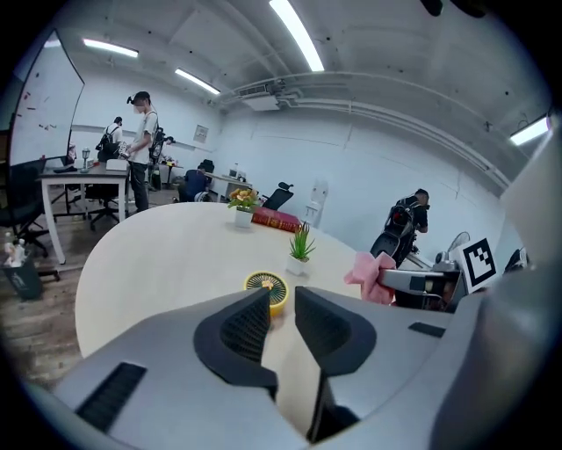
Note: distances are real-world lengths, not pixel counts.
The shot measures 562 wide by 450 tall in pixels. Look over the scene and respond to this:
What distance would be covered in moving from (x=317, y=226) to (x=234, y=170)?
2.702 metres

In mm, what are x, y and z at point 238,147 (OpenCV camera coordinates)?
(-1317, -2394, 3697)

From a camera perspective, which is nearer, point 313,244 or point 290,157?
point 313,244

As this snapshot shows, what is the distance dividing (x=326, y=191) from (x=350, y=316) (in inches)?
108.15

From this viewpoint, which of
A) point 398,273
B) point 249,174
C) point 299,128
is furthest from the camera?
point 249,174

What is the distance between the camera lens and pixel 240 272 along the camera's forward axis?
0.285 meters

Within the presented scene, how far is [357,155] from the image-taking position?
2292 mm

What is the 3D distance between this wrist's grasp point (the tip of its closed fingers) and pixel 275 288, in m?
0.128

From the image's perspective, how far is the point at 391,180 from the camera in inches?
80.26

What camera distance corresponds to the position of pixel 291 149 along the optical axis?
2.945 meters

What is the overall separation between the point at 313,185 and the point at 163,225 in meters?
2.664

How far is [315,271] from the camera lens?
379 millimetres

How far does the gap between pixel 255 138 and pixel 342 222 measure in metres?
3.252

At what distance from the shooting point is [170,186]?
3.390m

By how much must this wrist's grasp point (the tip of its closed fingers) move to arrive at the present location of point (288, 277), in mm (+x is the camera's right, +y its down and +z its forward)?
(11, 78, 207)

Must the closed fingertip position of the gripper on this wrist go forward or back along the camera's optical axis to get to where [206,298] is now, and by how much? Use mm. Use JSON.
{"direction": "forward", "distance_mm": 83}

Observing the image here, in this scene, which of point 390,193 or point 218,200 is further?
point 218,200

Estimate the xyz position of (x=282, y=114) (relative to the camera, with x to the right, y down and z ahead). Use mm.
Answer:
(37, -2942, 2982)

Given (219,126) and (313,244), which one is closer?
(313,244)

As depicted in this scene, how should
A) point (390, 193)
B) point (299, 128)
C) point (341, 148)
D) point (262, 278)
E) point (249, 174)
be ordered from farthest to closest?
1. point (249, 174)
2. point (299, 128)
3. point (341, 148)
4. point (390, 193)
5. point (262, 278)

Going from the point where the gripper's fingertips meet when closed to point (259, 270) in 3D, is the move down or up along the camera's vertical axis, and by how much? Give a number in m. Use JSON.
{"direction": "down", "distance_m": 0.058}

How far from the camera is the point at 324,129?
2.546m

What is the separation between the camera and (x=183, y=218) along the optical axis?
0.432 metres

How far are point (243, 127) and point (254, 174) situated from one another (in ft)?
5.698

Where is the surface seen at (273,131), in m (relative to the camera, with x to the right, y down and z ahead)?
(-0.197, -2.478, 3.128)

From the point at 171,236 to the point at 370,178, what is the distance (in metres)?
2.935

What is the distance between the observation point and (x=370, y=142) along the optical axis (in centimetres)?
214.9
